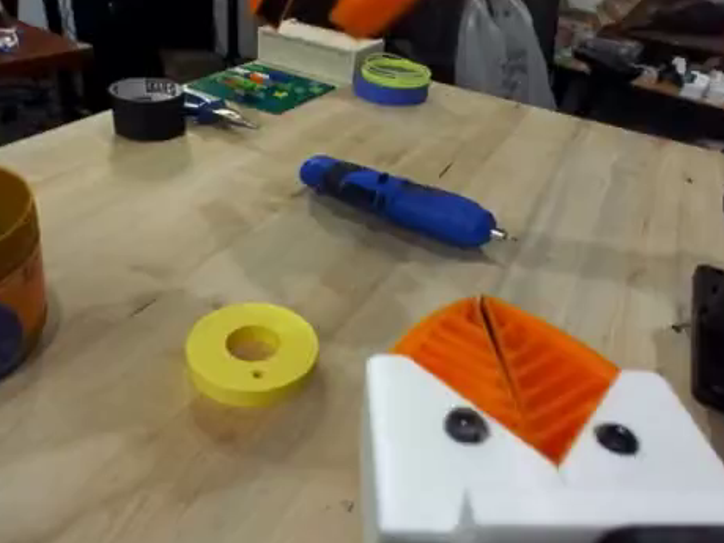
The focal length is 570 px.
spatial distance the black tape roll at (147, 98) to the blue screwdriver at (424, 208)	0.359 m.
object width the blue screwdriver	0.042 m.
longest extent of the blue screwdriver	0.218 m.
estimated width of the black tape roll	0.080 m.
